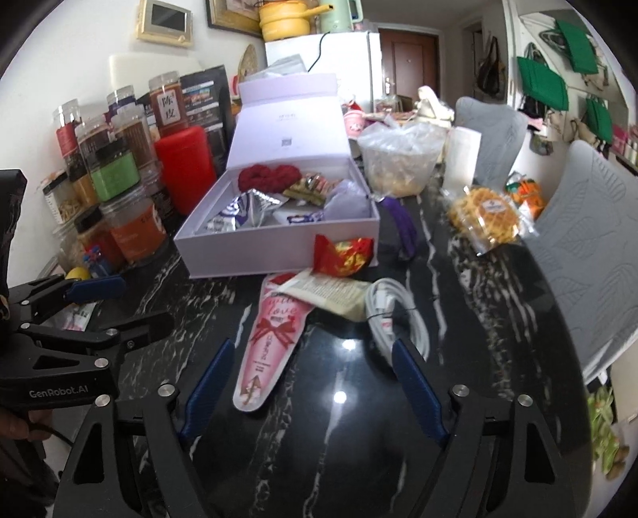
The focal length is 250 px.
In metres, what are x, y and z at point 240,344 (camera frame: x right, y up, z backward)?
(-0.065, -0.064, -0.205)

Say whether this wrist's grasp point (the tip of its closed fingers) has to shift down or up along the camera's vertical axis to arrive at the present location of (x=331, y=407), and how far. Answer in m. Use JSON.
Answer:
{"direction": "down", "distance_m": 0.062}

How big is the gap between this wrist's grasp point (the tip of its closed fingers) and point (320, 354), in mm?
71

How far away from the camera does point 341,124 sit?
409 millimetres

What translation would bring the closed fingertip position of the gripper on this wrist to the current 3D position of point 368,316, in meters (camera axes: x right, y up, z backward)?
(0.040, 0.003, -0.052)

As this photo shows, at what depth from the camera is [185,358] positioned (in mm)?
196

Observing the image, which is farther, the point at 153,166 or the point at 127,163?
the point at 153,166

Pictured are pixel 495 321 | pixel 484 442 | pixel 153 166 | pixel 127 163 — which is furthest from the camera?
pixel 153 166

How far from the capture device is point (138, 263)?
0.301 metres

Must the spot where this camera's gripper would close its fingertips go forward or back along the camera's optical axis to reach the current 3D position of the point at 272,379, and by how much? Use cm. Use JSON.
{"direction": "forward", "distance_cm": 4.1}

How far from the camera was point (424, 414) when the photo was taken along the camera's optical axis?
0.071 m

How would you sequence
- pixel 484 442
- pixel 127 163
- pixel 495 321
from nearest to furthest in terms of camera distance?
1. pixel 484 442
2. pixel 495 321
3. pixel 127 163

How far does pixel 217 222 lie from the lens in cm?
27.9

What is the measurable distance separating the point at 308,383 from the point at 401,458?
9.2cm

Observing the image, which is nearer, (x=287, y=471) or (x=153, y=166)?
(x=287, y=471)

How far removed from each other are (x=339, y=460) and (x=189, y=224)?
28.9 centimetres

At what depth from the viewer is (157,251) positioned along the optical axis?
12.34 inches

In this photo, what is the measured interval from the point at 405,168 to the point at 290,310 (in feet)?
0.887

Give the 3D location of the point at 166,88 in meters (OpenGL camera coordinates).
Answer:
(-0.243, 0.303, -0.263)

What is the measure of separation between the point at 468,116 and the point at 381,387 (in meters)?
0.942

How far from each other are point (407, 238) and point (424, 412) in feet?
0.677

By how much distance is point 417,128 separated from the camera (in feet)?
1.093

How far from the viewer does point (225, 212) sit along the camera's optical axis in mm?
282

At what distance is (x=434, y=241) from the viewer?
0.289 meters

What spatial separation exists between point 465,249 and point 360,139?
24.5 centimetres

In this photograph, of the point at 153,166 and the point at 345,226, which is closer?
the point at 345,226

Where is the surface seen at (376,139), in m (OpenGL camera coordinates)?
(0.100, 0.212, -0.341)
